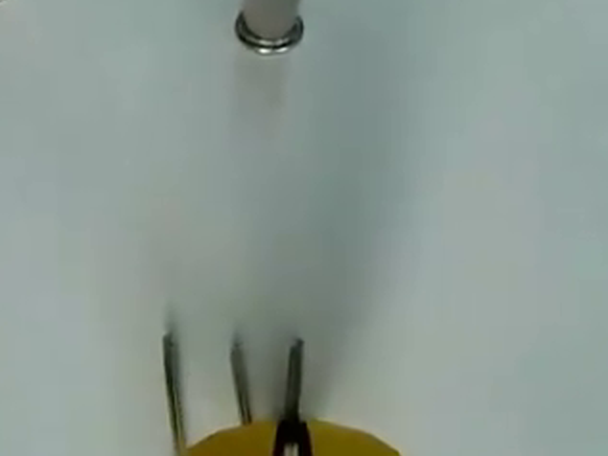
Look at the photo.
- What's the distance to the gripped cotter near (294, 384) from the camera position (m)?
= 0.123
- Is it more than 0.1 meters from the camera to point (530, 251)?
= yes
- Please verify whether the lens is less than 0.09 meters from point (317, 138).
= no
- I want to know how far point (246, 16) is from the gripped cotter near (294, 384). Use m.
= 0.132
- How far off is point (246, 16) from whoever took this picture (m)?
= 0.137
